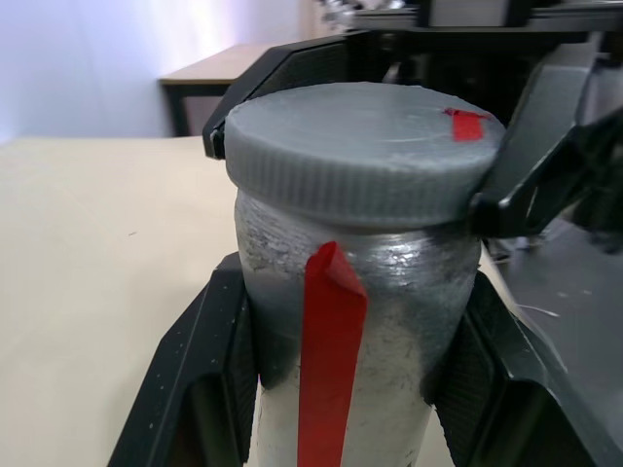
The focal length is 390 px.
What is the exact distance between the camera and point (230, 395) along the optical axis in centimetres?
6.1

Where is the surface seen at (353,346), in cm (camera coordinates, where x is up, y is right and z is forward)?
(-1.8, 0.7, 6.1)

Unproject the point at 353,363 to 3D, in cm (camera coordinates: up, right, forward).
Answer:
(-2.1, 0.7, 6.2)

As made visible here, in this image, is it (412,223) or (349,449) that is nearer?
(412,223)

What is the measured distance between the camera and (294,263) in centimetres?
6.0

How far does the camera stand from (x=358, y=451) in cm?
7.6

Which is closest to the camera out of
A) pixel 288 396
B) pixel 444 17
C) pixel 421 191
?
pixel 421 191

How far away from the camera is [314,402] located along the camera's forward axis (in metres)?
0.07

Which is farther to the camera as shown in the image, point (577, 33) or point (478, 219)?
point (577, 33)

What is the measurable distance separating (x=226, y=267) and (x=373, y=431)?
0.04m

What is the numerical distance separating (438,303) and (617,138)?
5.9cm

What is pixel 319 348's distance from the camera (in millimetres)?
61

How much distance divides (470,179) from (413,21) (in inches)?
3.08

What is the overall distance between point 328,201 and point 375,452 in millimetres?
55

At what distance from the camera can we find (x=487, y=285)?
73mm

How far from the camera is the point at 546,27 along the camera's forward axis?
9.6 cm

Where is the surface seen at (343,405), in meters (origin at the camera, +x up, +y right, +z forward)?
(-0.030, 0.006, 0.068)

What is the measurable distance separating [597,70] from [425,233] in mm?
57

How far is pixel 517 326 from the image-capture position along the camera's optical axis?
6.4 cm

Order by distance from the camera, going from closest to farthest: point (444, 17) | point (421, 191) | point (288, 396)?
point (421, 191)
point (288, 396)
point (444, 17)

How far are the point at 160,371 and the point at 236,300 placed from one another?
1.7cm

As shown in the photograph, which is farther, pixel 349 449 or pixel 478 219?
pixel 349 449

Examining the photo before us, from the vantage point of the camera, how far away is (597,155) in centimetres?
7.5
